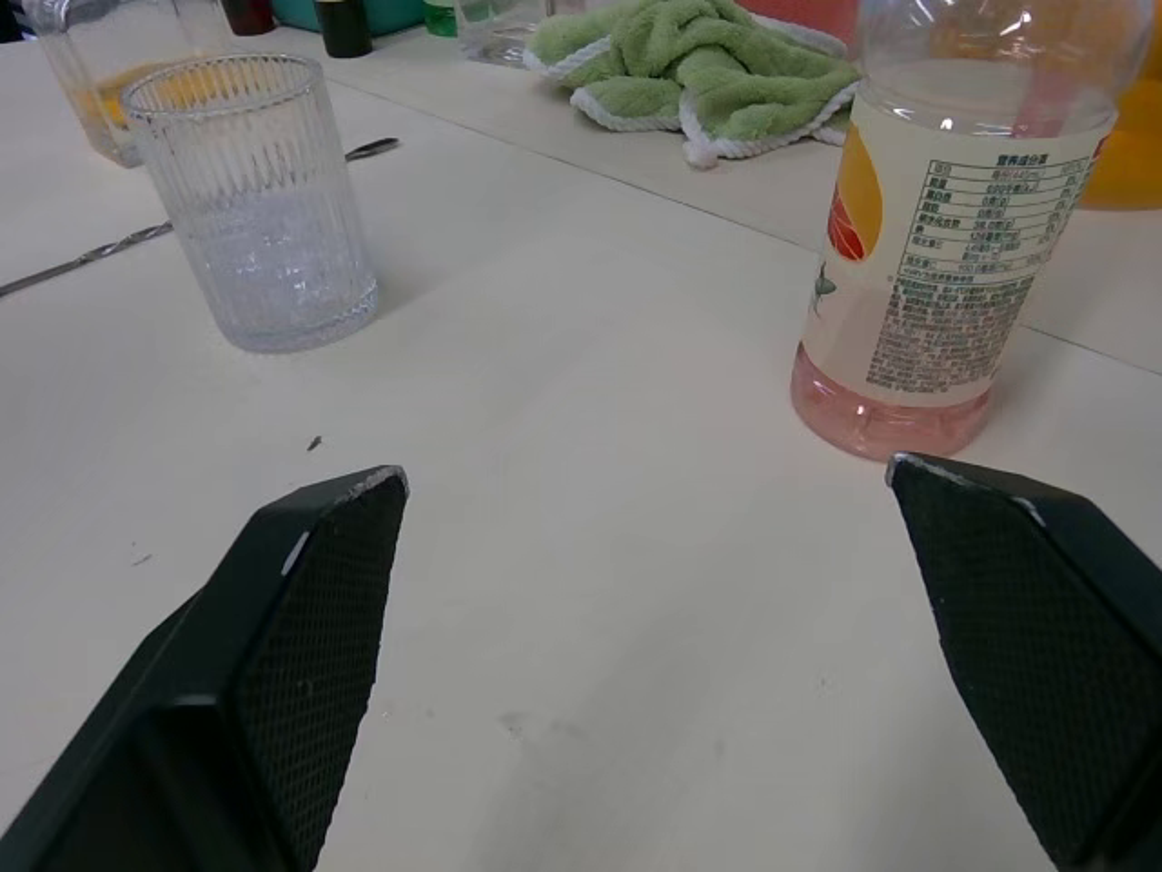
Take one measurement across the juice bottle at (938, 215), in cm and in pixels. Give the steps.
Physical size: about 5.5 cm
Endpoints: (835, 195), (1057, 238)
Size in the image = sqrt((1057 - 835)^2 + (238 - 195)^2) = 226 px
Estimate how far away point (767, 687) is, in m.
0.17
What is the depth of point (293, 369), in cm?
27.5
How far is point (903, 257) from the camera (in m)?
0.18
